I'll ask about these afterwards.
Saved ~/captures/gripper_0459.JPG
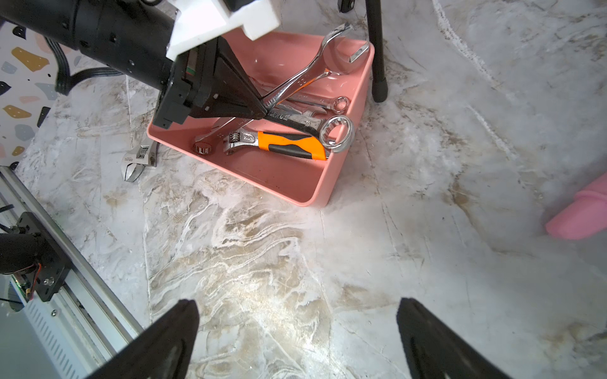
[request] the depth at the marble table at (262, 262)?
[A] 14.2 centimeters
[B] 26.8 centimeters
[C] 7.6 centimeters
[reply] B
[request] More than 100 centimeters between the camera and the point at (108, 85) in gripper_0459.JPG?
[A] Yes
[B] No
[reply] B
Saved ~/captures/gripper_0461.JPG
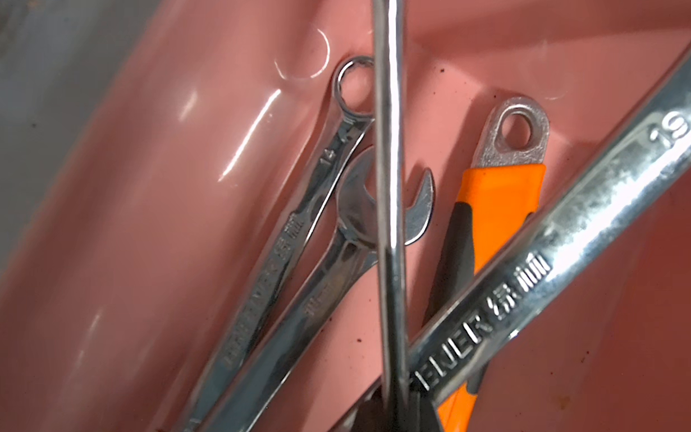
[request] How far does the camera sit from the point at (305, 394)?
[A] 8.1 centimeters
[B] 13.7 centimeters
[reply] B
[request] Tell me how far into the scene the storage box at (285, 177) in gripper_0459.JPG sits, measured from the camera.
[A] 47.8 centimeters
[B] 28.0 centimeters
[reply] B
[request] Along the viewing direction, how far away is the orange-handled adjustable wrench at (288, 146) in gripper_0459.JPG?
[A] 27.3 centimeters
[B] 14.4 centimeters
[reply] A
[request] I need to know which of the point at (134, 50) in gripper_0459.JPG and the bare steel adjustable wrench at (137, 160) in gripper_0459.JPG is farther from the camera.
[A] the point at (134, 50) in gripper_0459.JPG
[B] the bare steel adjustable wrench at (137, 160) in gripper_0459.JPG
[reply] B
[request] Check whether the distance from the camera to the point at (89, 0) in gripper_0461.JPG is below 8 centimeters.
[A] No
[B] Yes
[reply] A
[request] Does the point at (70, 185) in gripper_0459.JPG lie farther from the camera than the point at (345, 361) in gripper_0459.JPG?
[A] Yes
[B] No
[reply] A
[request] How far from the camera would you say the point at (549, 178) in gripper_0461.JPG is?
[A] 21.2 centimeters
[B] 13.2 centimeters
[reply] B
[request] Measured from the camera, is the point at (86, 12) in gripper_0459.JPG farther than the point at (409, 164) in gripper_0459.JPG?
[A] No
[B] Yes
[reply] A
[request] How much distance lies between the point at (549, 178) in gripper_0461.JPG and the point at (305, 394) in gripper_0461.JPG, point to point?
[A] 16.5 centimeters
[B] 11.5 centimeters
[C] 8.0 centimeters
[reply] B
